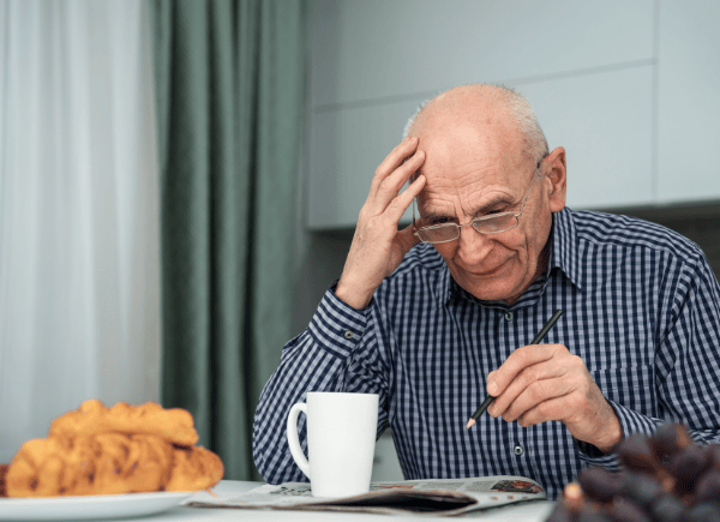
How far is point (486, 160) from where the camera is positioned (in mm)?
1130

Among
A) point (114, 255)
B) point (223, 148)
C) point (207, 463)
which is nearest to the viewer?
point (207, 463)

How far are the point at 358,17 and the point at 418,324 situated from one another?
1.69 metres

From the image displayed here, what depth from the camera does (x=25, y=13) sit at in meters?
1.62

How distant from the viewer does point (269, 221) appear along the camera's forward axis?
238cm

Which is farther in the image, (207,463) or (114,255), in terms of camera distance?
(114,255)

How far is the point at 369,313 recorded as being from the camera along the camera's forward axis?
1.26 meters

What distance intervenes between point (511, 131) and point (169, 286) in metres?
1.17

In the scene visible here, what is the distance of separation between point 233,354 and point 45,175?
0.76 metres

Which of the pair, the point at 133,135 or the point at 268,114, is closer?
the point at 133,135

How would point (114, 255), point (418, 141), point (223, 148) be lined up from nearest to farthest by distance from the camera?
point (418, 141), point (114, 255), point (223, 148)

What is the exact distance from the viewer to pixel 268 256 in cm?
235

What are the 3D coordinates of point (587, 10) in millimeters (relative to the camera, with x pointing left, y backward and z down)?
(-724, -2301, -798)

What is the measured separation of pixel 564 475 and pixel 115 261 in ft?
3.91

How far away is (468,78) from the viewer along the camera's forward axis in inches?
97.7

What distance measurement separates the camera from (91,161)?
5.73ft

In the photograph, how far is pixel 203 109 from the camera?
2049 millimetres

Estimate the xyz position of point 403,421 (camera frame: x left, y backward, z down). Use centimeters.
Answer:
(-8, -132, 29)

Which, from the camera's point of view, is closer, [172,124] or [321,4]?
[172,124]

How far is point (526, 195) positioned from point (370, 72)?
163 cm

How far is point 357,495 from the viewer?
0.76 m

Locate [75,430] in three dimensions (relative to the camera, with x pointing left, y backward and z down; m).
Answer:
(0.26, -0.65, 0.15)

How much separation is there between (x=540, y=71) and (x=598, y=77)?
186 mm
